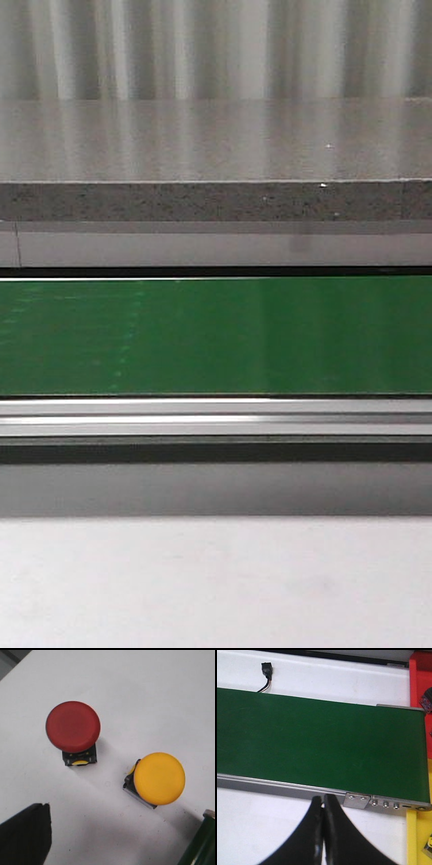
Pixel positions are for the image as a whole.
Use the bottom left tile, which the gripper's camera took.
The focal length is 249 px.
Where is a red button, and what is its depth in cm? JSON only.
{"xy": [72, 728], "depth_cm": 18.1}
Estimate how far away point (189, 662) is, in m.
0.293
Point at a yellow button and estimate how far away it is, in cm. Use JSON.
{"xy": [159, 778], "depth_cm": 18.2}
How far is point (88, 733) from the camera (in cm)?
18.2
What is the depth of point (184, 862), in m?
0.183
